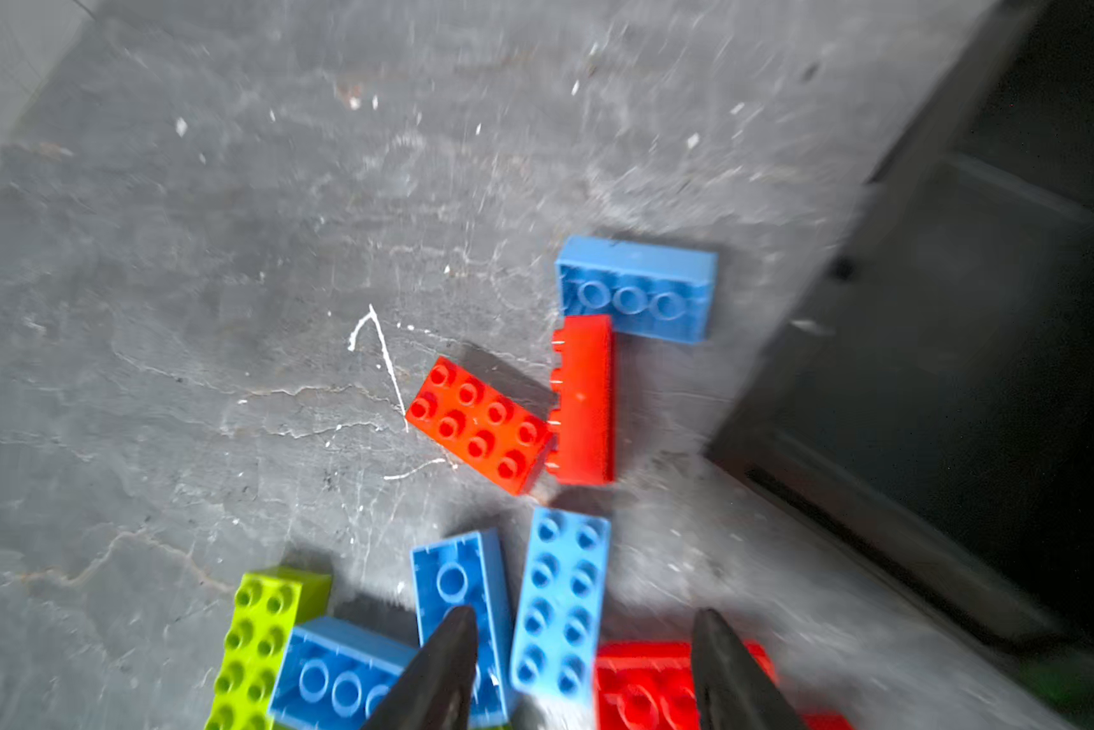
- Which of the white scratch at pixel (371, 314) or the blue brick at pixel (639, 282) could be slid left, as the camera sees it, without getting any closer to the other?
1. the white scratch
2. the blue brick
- 1
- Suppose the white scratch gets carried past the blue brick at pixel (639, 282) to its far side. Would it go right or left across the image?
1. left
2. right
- 2
